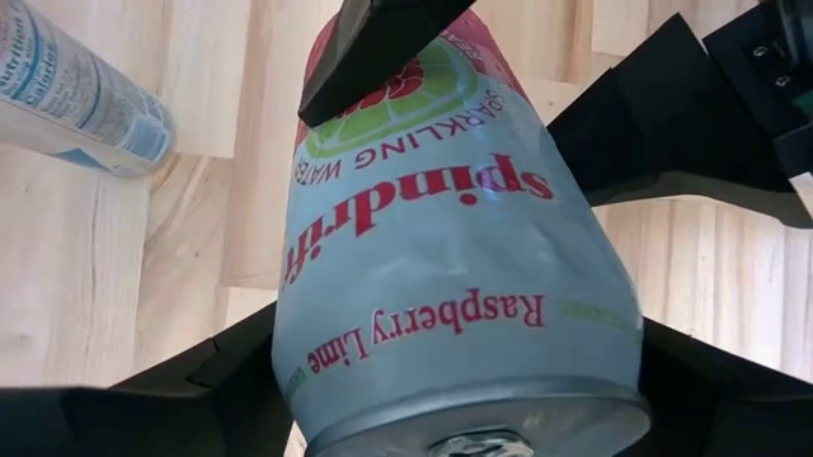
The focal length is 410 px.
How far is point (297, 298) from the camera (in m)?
0.072
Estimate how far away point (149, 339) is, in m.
0.239
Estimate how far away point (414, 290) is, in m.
0.062
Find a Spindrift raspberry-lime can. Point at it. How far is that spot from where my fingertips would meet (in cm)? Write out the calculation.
Where the fingertips would meet: at (442, 299), depth ~ 10.9 cm
Spindrift raspberry-lime can: at (443, 241), depth ~ 6.4 cm
Forward = object depth - fingertip depth = 6.4 - 10.9 = -4.5 cm
Right of the fingertips ~ -0.4 cm
Down from the fingertips ~ -1.7 cm
Straight-line distance = sqrt(forward**2 + right**2 + down**2) = sqrt((-4.5)**2 + (-0.4)**2 + (-1.7)**2) = 4.8 cm
